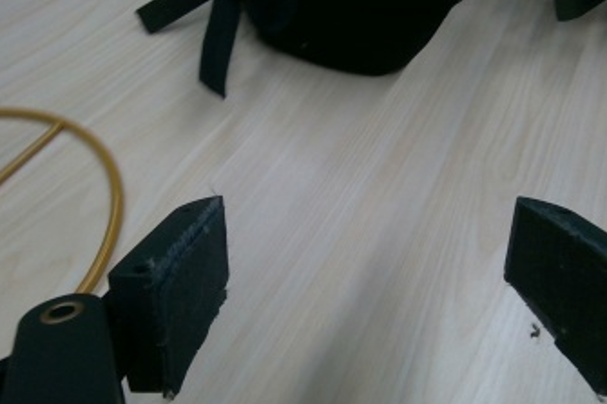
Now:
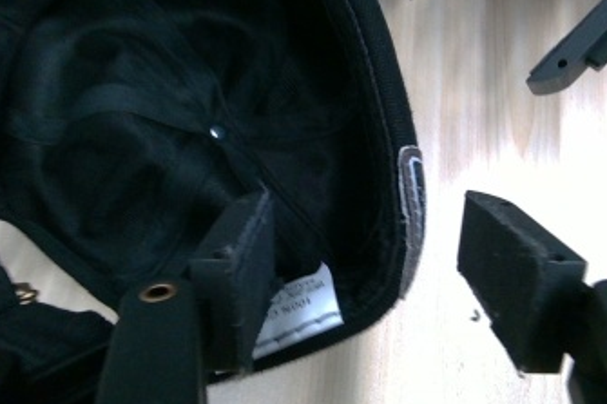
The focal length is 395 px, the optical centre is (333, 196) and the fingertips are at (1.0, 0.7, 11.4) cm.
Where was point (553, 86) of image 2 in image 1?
[570, 7]
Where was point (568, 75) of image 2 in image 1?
[579, 1]
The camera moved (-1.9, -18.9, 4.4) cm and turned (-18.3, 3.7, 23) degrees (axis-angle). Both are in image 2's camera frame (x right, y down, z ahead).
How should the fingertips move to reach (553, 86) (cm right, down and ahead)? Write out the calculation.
Match in image 1: (570, 7)
Lens distortion: small
With the camera's turn undone = (570, 7) rotated by (18.3, -3.7, -23) degrees = (456, -274)
Parallax in y = -274 − 86 = -360 px
Pixels from centre = -274 − 196 = -470 px
Depth = (focal length × move down − pixels from centre × move ahead) ÷ parallax = (395 × (-18.9) − (-470) × 4.4) ÷ (-360) = (-7465.5 − (-2068)) ÷ (-360) = -5397.5 ÷ (-360) = 15.0 cm
Right of the camera = (x − centre x) × depth ÷ focal length = (553 − 333) × 15.0 ÷ 395 = 8.4 cm
Down from the camera = (y − centre y) × depth ÷ focal length = (86 − 196) × 15.0 ÷ 395 = -4.2 cm
From the fingertips = (right, down, depth) − fingertips = (8.4, -4.2, 15.0) − (1.0, 0.7, 11.4) = (7.4, -4.9, 3.6) cm
If I closed now, would that point be between the fingertips? no
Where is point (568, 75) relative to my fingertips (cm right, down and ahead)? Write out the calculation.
Match in image 1: (579, 1)
Lens distortion: small
With the camera's turn undone = (579, 1) rotated by (18.3, -3.7, -23) degrees = (465, -288)
Parallax in y = -288 − 75 = -363 px
Pixels from centre = -288 − 196 = -484 px
Depth = (focal length × move down − pixels from centre × move ahead) ÷ parallax = (395 × (-18.9) − (-484) × 4.4) ÷ (-363) = (-7465.5 − (-2129.6)) ÷ (-363) = -5335.9 ÷ (-363) = 14.7 cm
Right of the camera = (x − centre x) × depth ÷ focal length = (568 − 333) × 14.7 ÷ 395 = 8.7 cm
Down from the camera = (y − centre y) × depth ÷ focal length = (75 − 196) × 14.7 ÷ 395 = -4.5 cm
From the fingertips = (right, down, depth) − fingertips = (8.7, -4.5, 14.7) − (1.0, 0.7, 11.4) = (7.7, -5.2, 3.3) cm
If I closed now, would that point be between the fingertips? no
